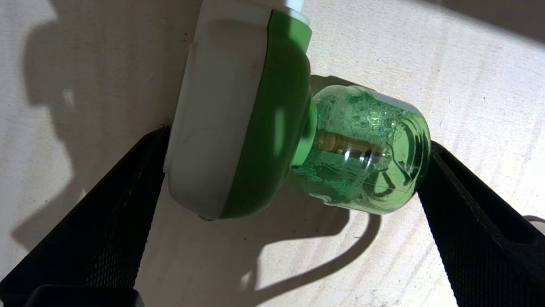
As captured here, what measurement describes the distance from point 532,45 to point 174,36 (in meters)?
0.161

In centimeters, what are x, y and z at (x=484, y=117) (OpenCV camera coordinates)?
(10.4, -1.8, 15.7)

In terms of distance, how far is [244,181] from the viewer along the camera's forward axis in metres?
0.092

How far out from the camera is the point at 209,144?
0.087 metres

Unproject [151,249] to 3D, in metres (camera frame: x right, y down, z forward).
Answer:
(-0.055, 0.044, 0.143)

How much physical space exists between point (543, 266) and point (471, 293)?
0.078 feet

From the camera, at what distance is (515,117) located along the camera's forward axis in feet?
0.527

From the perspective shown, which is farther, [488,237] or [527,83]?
[527,83]

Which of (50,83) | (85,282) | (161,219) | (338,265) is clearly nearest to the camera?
(85,282)

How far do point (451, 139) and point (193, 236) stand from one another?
13.2 centimetres

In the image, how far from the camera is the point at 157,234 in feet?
0.464

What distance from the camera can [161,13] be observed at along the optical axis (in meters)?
0.114

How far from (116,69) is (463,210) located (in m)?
0.126

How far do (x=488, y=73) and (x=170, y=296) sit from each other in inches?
7.27

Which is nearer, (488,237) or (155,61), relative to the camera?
(488,237)

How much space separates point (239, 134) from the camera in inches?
3.32

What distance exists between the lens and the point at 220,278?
0.156 metres

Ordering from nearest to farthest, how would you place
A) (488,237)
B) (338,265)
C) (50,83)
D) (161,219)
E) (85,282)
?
(85,282) < (488,237) < (50,83) < (161,219) < (338,265)

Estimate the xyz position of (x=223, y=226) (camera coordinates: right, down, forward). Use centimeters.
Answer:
(-2.3, 3.4, 14.7)

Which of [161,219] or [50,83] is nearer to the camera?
[50,83]

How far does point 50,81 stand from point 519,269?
15.3 cm

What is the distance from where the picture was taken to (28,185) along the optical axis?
124mm

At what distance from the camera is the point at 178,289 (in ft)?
0.503
